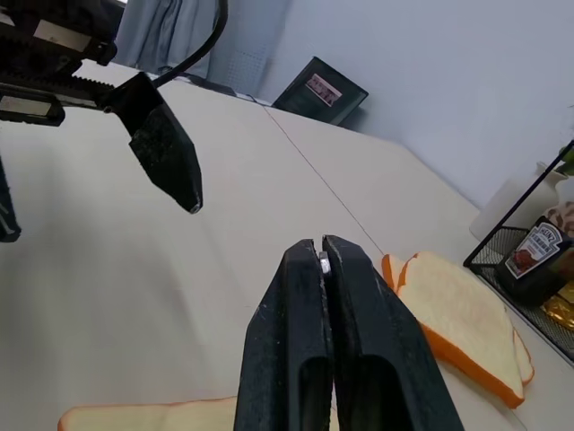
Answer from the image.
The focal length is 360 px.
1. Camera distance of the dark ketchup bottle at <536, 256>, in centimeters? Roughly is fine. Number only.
41
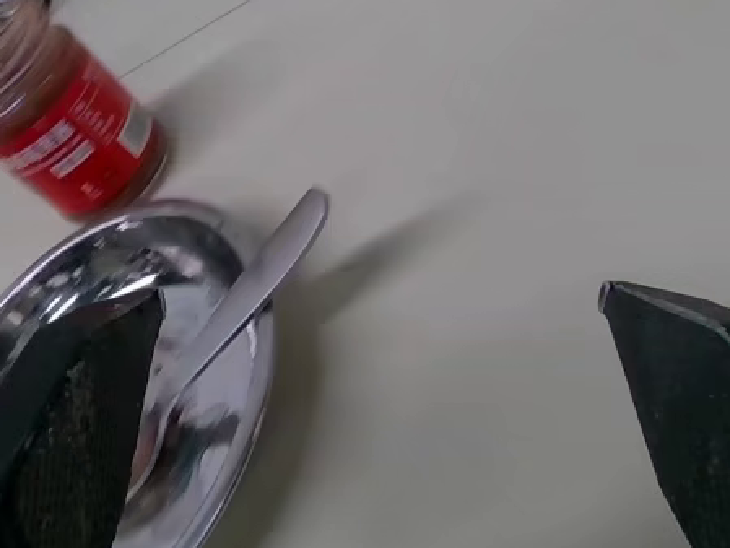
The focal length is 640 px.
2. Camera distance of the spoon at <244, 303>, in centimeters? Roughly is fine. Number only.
17
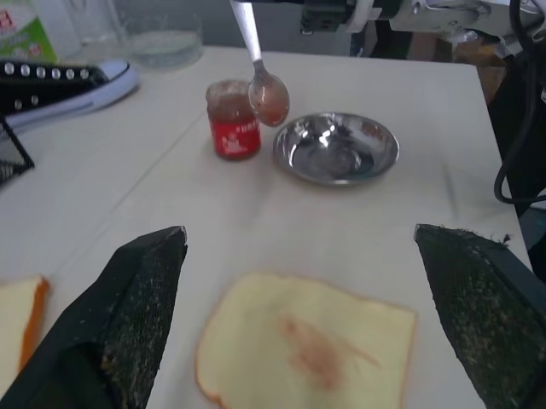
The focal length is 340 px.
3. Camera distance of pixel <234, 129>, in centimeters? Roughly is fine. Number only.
37
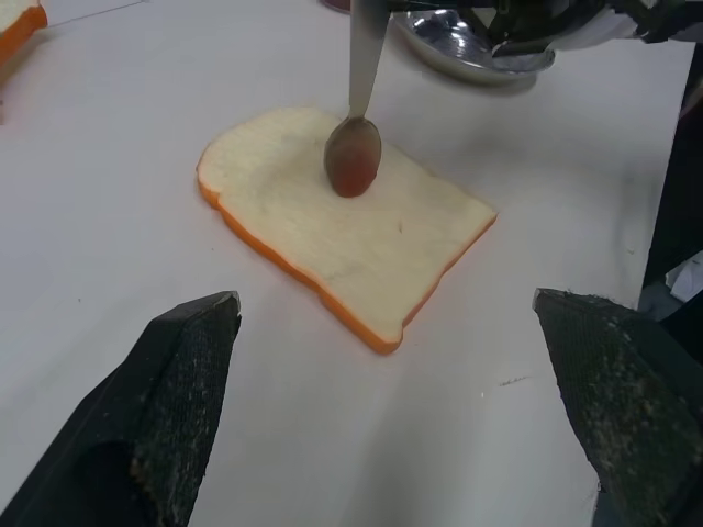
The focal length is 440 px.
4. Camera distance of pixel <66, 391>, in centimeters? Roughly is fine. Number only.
15
